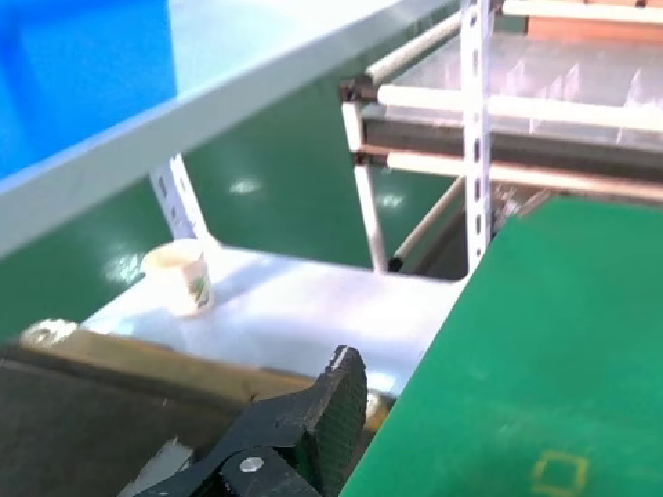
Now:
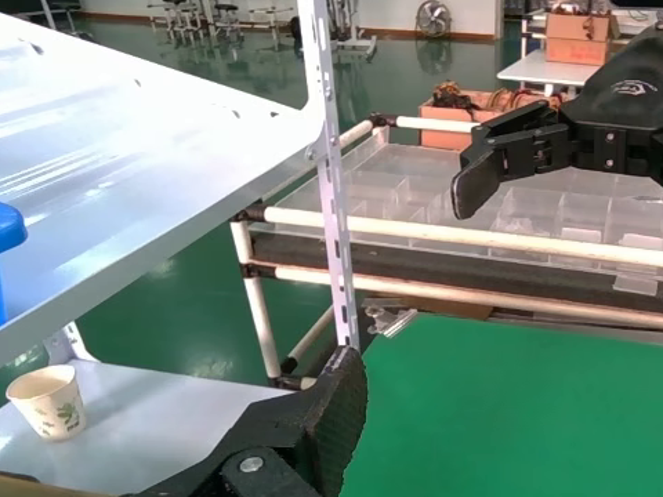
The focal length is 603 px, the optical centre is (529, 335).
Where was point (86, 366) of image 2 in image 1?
[210, 247]
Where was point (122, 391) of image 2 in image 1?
[245, 273]
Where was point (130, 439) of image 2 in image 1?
[257, 319]
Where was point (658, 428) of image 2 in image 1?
out of view
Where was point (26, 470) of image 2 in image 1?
[166, 341]
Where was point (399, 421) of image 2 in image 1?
[546, 301]
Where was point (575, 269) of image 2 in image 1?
out of view
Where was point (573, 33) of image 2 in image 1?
out of view
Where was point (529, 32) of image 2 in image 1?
out of view
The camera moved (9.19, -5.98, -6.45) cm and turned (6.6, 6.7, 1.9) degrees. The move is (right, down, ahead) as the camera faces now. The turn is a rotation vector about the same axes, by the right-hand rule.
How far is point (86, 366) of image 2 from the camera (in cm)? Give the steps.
In image 1: (210, 247)
Lens distortion: small
With the camera's turn undone = (210, 247) rotated by (-6.6, -6.7, -1.9) degrees = (115, 326)
Shift in y = 326 - 366 = -40 px
Pixels from centre = 326 - 335 = -9 px
Depth = (focal length · move down - pixels from centre · move ahead) / shift = (603 · (-5.98) - (-9) · (-6.45)) / (-40) = (-3605.94 - 58.05) / (-40) = -3663.99 / (-40) = 91.6 cm
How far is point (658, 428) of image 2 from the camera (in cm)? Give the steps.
In image 1: out of view, so can't triangulate
Estimated depth ≈ 69.9 cm
